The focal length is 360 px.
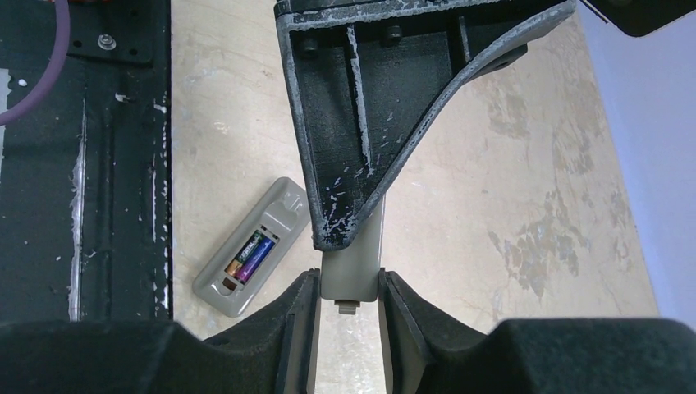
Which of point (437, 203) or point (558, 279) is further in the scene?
point (558, 279)

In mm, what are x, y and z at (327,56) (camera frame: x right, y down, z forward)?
(-9, -50, 123)

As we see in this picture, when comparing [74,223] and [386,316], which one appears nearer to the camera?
[386,316]

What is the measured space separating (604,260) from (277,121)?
0.528 meters

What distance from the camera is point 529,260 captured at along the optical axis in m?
0.477

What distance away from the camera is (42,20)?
0.963 ft

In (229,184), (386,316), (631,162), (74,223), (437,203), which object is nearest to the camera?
(386,316)

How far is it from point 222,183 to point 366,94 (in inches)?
9.62

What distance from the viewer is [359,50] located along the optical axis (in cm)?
12.4

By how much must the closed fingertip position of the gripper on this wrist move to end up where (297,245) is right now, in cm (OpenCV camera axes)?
(-5.4, 1.7, 20.1)

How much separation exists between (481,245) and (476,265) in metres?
0.027

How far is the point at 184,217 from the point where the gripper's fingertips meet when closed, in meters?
0.222

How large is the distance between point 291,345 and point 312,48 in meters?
0.094

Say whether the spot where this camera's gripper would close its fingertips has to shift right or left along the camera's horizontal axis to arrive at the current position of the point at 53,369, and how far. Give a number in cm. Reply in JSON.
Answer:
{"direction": "left", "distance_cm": 2.4}

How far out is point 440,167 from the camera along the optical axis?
0.447 m

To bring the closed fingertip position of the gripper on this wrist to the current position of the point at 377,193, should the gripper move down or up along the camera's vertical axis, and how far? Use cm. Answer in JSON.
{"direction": "up", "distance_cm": 2.9}

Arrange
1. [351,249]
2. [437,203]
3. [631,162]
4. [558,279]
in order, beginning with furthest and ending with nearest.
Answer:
[631,162], [558,279], [437,203], [351,249]

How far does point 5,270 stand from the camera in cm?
25.0

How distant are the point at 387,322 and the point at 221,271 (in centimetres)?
22.9

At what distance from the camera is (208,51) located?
355 millimetres

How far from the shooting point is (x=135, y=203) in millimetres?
297

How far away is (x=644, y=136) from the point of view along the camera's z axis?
62.0 cm

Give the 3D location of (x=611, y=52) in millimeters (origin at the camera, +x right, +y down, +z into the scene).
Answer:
(485, -281, 663)

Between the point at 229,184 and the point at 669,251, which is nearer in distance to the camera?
the point at 229,184

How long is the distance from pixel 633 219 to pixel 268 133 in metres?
0.623

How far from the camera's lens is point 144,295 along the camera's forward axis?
28.5cm

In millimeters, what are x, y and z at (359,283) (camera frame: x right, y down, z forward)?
(2, 32, 142)
